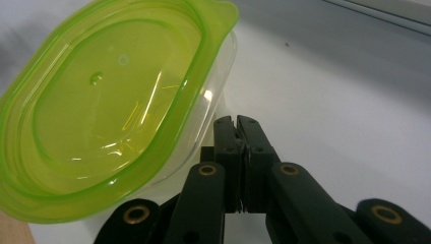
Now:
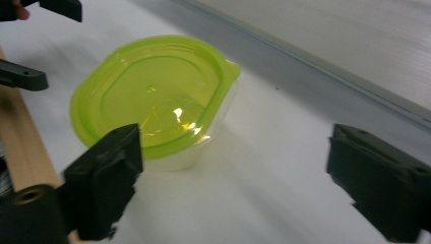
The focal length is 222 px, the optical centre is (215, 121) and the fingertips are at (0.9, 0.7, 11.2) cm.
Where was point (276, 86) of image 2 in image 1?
[286, 42]
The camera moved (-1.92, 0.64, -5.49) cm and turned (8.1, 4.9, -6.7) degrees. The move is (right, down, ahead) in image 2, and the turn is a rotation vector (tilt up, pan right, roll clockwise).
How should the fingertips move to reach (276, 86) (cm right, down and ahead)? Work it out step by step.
Match in image 1: (286, 42)
Lens distortion: small
With the camera's turn undone = (286, 42) rotated by (-8.1, -4.9, 6.7) degrees = (270, 84)
Disparity in x = 270 - 276 = -6 px, too small to triangulate
Depth by eye ~ 21.0 cm
Right of the camera = (x - centre x) * depth / focal length = (276 - 215) * 21.0 / 222 = 5.8 cm
Down from the camera = (y - centre y) * depth / focal length = (86 - 121) * 21.0 / 222 = -3.3 cm
Offset = (right, down, depth) - fingertips = (5.8, -3.3, 21.0) - (0.9, 0.7, 11.2) = (4.9, -4.0, 9.8) cm
Would the fingertips close on that exact spot? no
